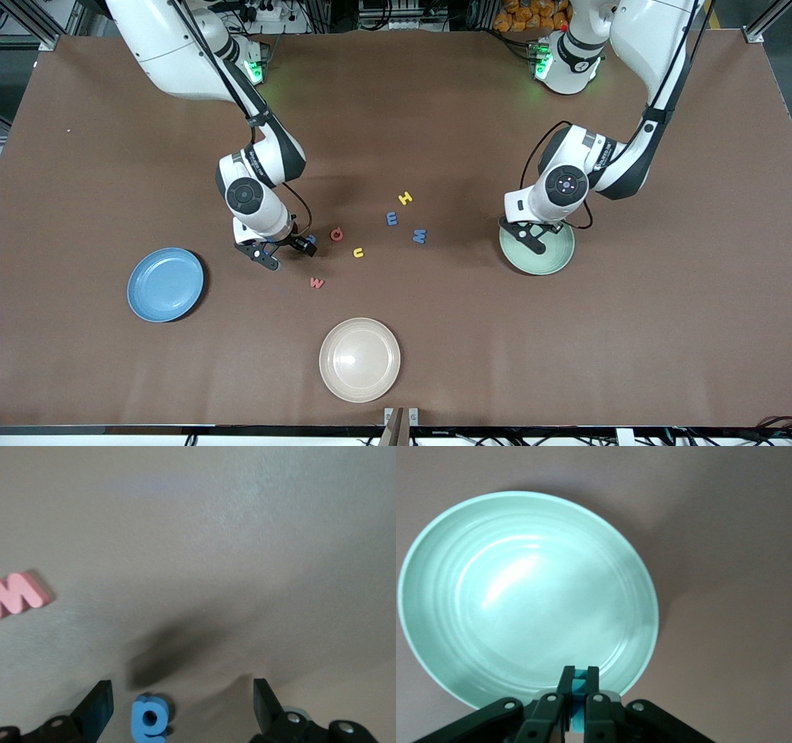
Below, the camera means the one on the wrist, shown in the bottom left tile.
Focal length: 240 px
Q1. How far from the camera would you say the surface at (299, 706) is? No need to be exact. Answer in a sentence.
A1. It's 16 centimeters away.

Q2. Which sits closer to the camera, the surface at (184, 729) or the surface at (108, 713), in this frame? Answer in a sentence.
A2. That's the surface at (108, 713).

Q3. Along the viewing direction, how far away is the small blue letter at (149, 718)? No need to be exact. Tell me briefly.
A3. Approximately 16 centimeters.

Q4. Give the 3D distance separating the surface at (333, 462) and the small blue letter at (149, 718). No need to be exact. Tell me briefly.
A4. roughly 20 centimeters

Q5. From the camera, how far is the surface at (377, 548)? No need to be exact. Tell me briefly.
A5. Close to 15 centimeters.

